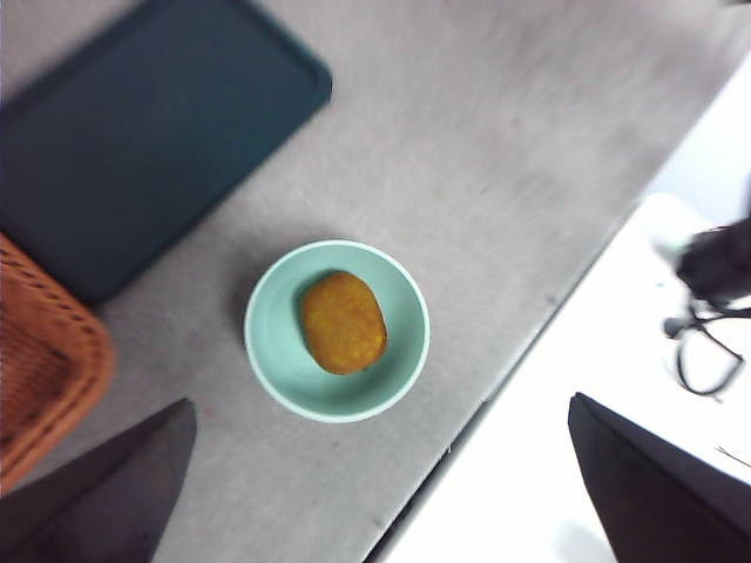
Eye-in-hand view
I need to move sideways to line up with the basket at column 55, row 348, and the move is 213 mm left.
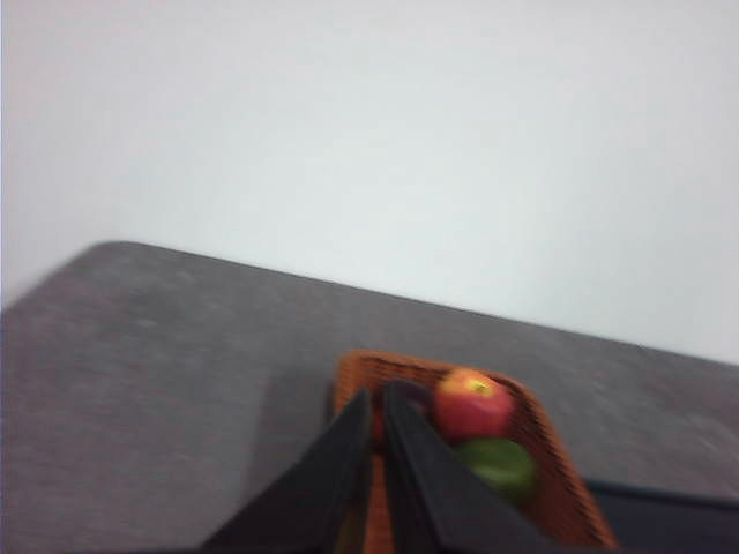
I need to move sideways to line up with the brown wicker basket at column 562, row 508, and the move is 138 mm right.
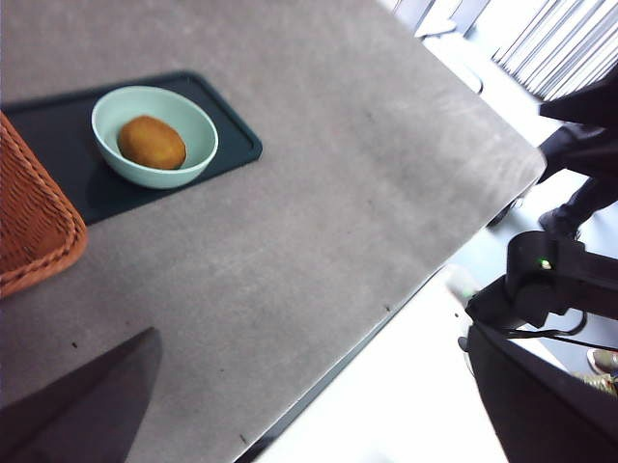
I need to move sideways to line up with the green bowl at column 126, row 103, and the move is 203 mm left.
